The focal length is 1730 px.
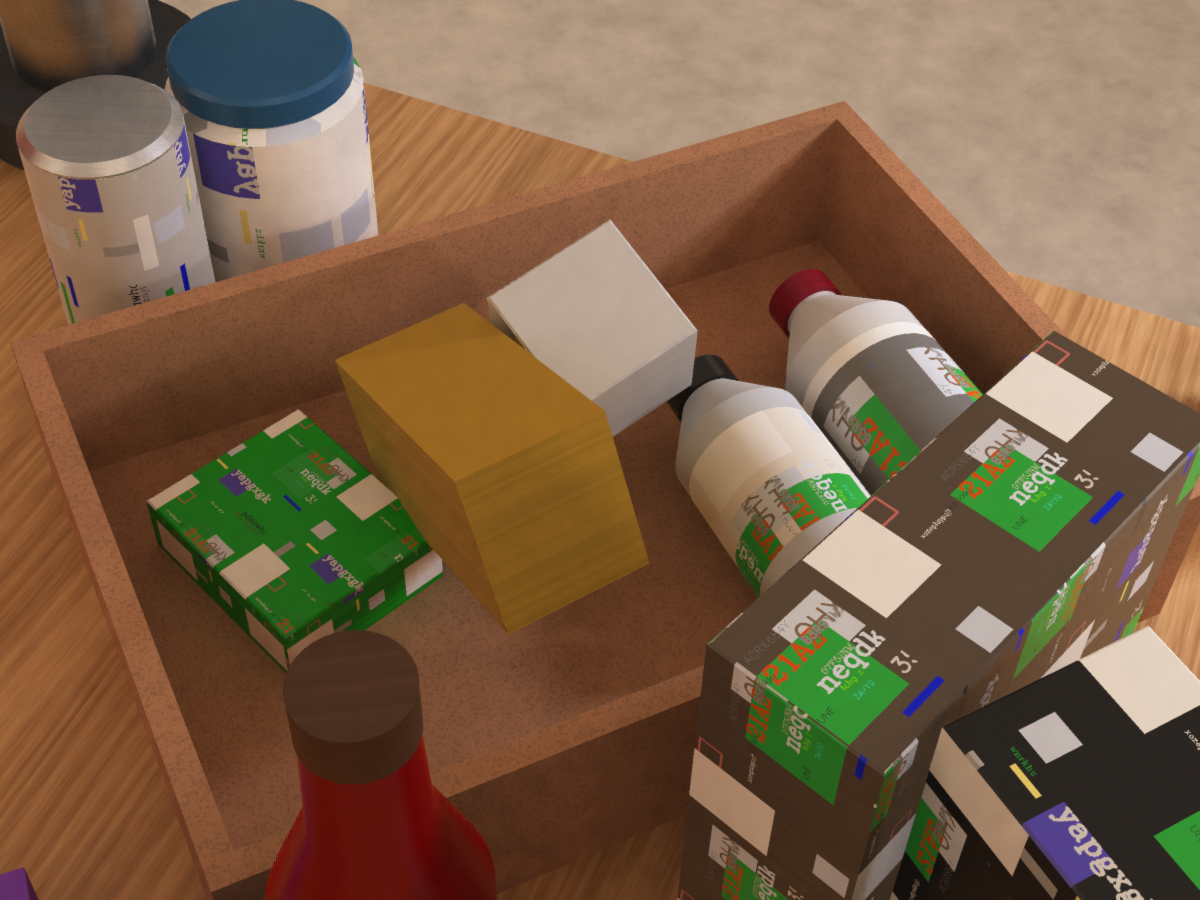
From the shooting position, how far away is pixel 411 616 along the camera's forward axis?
678 mm

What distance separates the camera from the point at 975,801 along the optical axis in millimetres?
409

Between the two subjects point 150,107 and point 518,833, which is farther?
point 150,107

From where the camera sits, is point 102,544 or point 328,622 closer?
point 102,544

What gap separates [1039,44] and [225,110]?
154.4cm

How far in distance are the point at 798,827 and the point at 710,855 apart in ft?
0.175

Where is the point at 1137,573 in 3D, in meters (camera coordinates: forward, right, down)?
(0.512, 0.159, 0.037)

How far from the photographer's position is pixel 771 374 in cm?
77.2

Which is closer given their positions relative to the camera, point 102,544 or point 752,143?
point 102,544

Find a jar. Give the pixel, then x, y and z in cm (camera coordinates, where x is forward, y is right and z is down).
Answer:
[273,132], at (72.6, -13.7, -13.3)

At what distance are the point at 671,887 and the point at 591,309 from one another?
0.707 ft

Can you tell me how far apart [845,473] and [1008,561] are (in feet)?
0.698

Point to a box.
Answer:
[294,538]

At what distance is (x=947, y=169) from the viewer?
1.897 m

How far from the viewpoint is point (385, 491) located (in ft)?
2.244

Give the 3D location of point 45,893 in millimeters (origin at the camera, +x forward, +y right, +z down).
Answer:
(598, -192, 153)

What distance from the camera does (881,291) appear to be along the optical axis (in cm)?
79.4

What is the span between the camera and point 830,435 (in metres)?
0.701

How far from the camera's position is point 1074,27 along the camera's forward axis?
208.6cm
